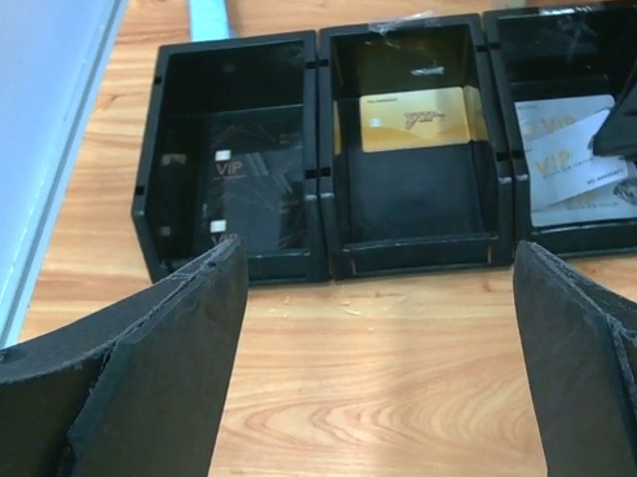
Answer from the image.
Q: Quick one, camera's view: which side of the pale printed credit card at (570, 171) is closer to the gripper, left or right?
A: Left.
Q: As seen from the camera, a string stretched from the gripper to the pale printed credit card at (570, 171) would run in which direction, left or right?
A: Right.
